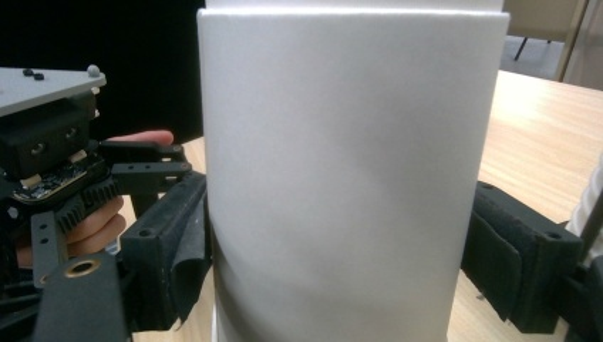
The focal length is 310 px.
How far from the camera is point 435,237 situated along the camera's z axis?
6.4cm

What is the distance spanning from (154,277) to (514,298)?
0.255ft

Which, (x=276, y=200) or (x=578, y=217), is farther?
(x=578, y=217)

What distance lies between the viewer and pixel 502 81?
1.526 ft

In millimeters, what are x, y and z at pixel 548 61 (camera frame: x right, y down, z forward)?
(1512, -665, 1874)

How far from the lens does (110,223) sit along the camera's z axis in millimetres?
201

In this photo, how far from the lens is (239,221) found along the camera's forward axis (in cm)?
6.6

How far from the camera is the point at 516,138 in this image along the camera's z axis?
344 millimetres

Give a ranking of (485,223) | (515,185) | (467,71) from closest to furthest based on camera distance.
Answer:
(467,71), (485,223), (515,185)

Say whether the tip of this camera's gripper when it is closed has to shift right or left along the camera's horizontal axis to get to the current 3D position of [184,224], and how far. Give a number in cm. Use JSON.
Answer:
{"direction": "left", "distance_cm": 3.7}

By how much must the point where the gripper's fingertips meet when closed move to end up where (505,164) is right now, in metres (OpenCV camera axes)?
(0.199, -0.013, 0.200)

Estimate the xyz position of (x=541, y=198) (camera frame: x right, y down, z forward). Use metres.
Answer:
(0.210, 0.024, 0.268)

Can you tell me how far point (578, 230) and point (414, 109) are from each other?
202 millimetres

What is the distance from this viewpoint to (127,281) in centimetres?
6.0

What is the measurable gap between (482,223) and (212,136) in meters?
0.068

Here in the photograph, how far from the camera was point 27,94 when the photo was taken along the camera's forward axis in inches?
5.68

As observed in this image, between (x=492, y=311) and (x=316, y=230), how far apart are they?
20.2 centimetres

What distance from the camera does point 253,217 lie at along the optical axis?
6.3 centimetres

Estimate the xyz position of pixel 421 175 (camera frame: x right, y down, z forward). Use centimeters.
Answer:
(2.2, 0.1, 5.7)

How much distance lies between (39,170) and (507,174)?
36.6 centimetres

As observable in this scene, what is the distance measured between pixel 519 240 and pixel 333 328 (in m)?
0.045

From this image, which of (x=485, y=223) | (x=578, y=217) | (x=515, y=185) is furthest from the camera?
(x=515, y=185)

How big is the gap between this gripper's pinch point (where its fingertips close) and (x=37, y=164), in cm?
15.0

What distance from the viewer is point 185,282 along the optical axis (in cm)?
6.9

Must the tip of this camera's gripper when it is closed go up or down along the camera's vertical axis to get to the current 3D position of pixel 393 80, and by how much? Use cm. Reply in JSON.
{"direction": "up", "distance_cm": 2.1}

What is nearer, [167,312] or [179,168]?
[167,312]

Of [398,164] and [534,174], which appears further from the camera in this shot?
[534,174]
